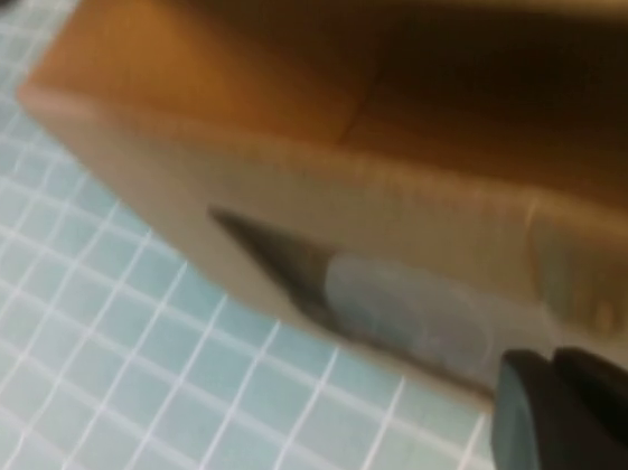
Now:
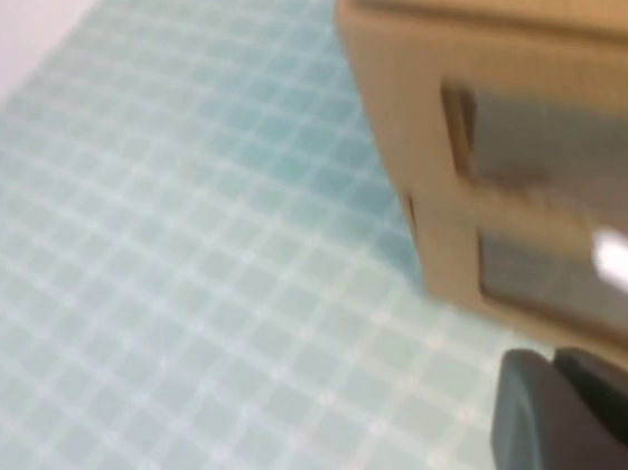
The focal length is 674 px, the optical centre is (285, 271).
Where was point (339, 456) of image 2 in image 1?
out of view
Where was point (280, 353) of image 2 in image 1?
[218, 455]
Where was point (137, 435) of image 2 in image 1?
out of view
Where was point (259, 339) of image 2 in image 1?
[192, 437]
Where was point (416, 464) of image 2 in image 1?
out of view
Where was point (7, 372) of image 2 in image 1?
out of view
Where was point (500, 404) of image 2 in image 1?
on the gripper
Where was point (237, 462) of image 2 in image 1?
out of view
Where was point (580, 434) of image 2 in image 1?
on the gripper
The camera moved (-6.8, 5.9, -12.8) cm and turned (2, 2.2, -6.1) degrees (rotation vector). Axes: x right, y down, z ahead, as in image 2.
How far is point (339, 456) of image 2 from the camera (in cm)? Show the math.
In image 1: out of view, so can't triangulate
Depth by eye ~ 49.1 cm
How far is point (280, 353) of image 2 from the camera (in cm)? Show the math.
In image 1: (218, 455)
Lens distortion: small
Corrected for the turn = (218, 455) rotated by (-2, -2.2, 6.1) degrees = (170, 472)
Parallax in y = 472 - 353 = 119 px
Pixels from centre = 472 - 271 = 201 px
Depth = (focal length * move down - pixels from centre * move ahead) / parallax = (674 * 5.9 - 201 * (-12.8)) / 119 = (3976.6 - (-2572.8)) / 119 = 6549.4 / 119 = 55.0 cm
